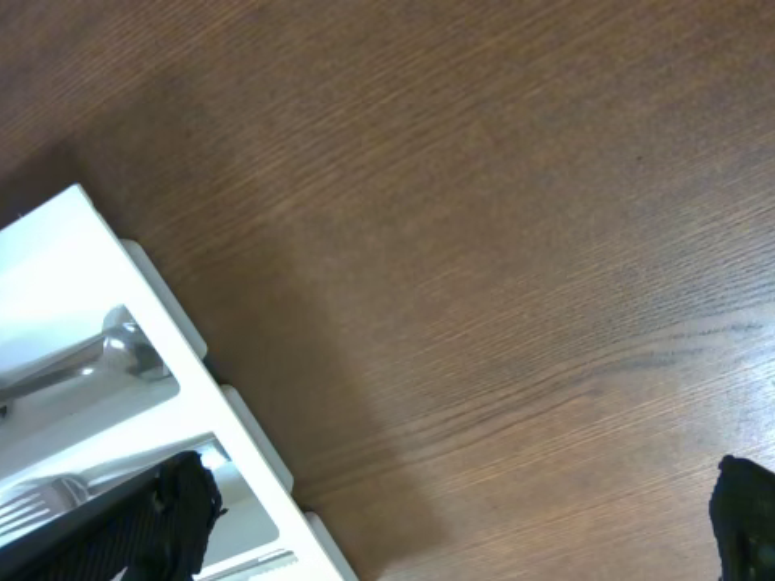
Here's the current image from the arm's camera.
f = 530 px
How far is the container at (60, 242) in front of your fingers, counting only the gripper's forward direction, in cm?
About 20.1cm.
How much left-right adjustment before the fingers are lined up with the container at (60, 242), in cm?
22.5cm to the left.
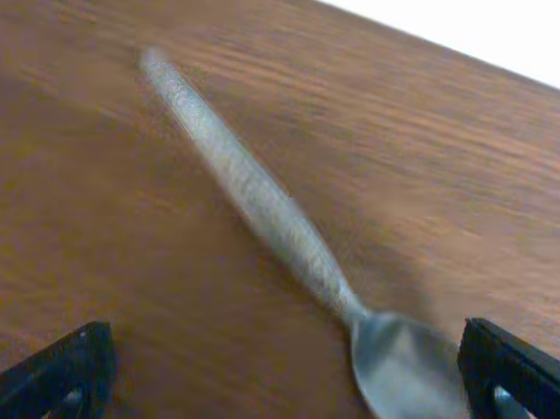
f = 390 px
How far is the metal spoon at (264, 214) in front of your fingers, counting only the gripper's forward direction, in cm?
About 3.3cm.
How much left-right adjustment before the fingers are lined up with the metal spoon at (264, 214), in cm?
0.7cm to the left.
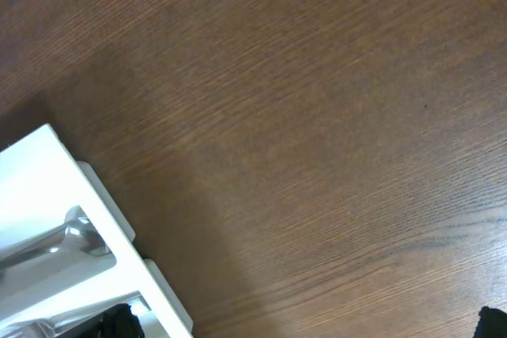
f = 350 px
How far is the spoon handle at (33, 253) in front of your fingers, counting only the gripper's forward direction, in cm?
About 22.6cm.
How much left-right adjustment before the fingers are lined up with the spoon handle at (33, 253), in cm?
28.0cm to the left.
